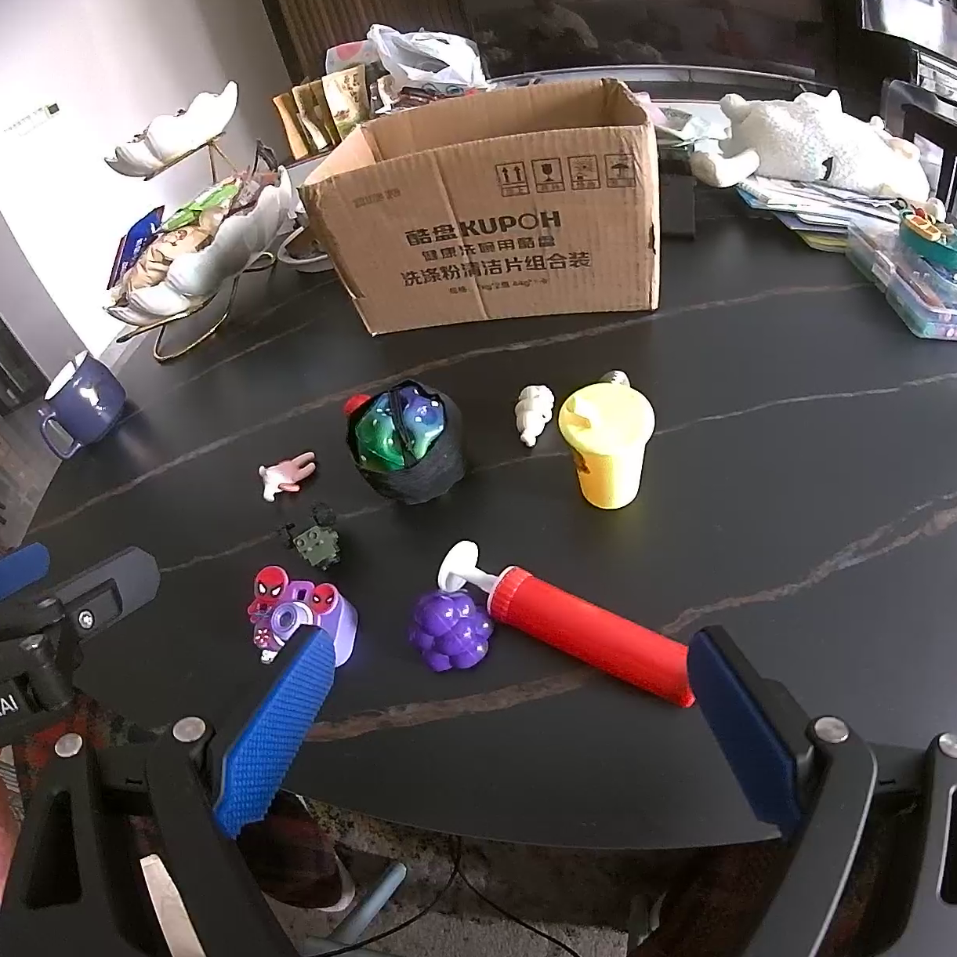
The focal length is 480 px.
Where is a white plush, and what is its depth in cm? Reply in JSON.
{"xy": [815, 146], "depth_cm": 34.5}
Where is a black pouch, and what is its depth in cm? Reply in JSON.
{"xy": [407, 440], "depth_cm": 23.1}
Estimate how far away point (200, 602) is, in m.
0.262
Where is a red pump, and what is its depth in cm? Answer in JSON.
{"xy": [580, 632], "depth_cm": 19.4}
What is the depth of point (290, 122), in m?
1.127
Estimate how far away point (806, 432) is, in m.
0.251
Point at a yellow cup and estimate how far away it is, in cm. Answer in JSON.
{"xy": [607, 444], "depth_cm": 20.2}
